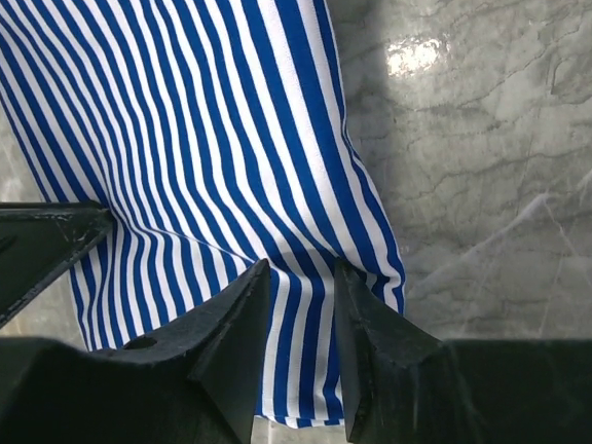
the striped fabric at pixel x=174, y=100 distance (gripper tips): 8 centimeters.
